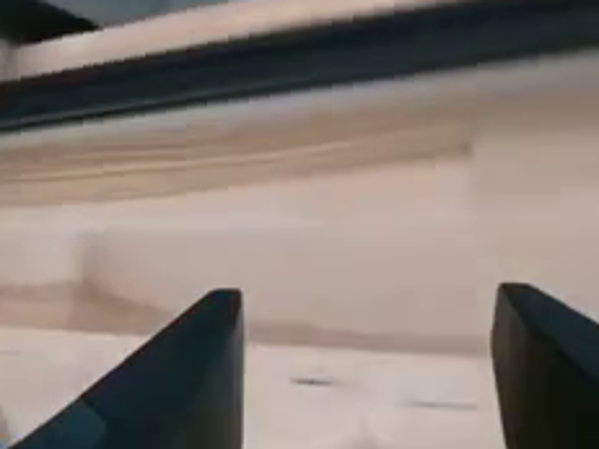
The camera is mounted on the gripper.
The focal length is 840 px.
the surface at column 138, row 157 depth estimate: 36.8 centimeters
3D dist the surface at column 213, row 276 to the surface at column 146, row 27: 12.1 centimeters
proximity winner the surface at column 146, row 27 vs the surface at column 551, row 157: the surface at column 551, row 157
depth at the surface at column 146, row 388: 7.7 centimeters
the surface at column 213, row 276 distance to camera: 33.6 centimeters
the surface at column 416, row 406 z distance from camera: 28.2 centimeters
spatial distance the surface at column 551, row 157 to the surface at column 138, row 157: 18.0 centimeters
